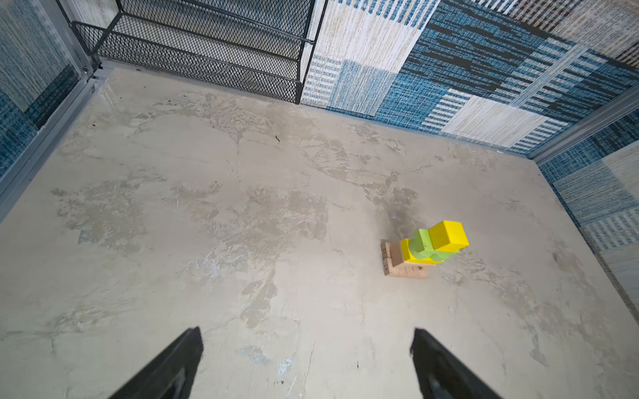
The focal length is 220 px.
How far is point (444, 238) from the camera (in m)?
0.293
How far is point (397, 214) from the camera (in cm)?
43.8
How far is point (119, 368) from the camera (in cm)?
23.9
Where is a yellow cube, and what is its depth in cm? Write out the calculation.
Position in the image: (447, 233)
Edges: (442, 221), (453, 251)
Size in pixels = sqrt((453 - 442)**2 + (251 - 221)**2) = 32 px
Physical size ~ 4.0 cm
Depth = focal length * physical size / size in pixels = 220 * 4.0 / 32 = 27.5 cm
